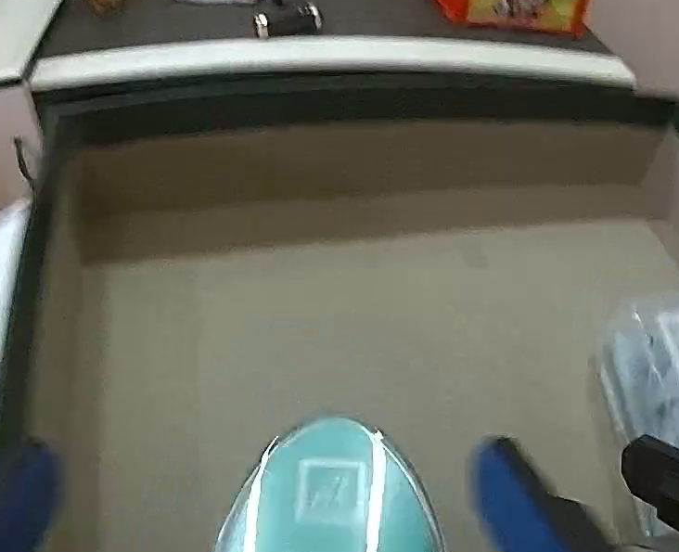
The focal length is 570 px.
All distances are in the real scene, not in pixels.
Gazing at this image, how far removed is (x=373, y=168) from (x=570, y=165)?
0.097 m

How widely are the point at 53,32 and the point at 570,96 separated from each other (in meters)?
1.054

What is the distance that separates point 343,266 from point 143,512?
116 mm

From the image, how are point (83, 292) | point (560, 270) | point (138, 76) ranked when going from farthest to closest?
point (138, 76)
point (560, 270)
point (83, 292)

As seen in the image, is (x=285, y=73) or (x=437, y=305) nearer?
(x=437, y=305)

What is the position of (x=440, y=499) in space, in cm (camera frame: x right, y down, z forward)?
(3.2, 6.8, 16.5)

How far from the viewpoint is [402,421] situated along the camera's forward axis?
181 millimetres

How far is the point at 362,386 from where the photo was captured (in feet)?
0.615

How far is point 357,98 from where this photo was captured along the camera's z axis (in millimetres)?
211

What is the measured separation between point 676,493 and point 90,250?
0.701 ft

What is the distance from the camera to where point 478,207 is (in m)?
0.248

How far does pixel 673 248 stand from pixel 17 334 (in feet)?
0.901

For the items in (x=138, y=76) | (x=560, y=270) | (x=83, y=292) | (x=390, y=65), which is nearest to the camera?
(x=83, y=292)

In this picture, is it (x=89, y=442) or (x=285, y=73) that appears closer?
(x=89, y=442)

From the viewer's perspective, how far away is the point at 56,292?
0.533 ft

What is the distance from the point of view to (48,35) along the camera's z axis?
94.4 cm

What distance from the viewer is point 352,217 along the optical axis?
0.770 feet

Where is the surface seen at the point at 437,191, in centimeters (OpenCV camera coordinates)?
(4.3, -3.7, 24.8)

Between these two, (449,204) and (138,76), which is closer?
(449,204)

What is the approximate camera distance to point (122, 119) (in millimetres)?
191

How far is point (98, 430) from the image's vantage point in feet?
0.542

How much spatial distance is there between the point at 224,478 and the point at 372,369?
61 millimetres

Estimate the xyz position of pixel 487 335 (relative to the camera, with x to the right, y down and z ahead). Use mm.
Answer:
(55, 21, 205)
